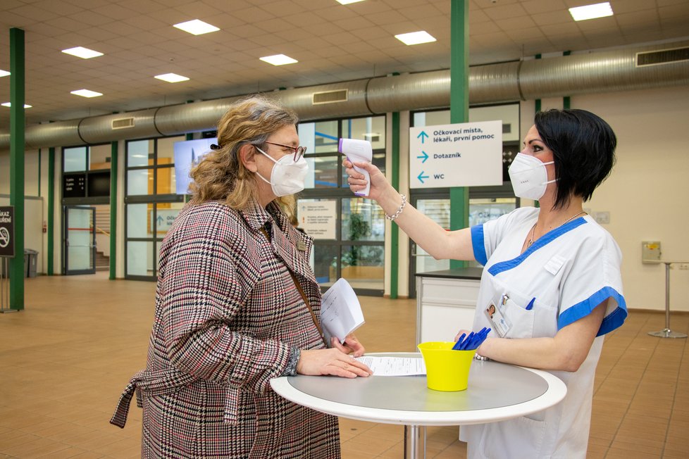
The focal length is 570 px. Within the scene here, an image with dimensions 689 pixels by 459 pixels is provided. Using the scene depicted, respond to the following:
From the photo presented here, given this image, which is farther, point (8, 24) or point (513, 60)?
point (513, 60)

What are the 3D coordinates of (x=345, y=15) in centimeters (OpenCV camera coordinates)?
(1, -287, 765)

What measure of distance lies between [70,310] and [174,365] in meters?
8.74

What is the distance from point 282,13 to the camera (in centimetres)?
764

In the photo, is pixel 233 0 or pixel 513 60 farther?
pixel 513 60

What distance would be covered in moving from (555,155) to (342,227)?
33.2 ft

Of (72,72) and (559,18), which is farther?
(72,72)

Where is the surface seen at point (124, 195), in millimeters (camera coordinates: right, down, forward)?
(-5757, -893, 14930)

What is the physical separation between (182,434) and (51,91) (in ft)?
41.6

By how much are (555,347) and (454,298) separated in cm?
219

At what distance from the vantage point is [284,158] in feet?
5.18

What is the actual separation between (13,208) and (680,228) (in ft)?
32.3

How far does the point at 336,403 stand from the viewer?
1.12 m

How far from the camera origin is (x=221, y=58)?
9688 mm

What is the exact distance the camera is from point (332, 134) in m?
12.0

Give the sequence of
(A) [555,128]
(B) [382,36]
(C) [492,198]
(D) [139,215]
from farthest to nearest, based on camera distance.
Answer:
1. (D) [139,215]
2. (C) [492,198]
3. (B) [382,36]
4. (A) [555,128]

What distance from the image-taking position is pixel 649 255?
28.9ft

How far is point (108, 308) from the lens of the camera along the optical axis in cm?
924

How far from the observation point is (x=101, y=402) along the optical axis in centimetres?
425

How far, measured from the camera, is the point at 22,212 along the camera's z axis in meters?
8.30

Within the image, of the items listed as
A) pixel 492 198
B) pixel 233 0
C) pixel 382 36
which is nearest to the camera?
pixel 233 0

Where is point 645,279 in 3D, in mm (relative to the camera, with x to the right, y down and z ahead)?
(4685, 784, 8883)

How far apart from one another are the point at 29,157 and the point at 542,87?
14.3 m
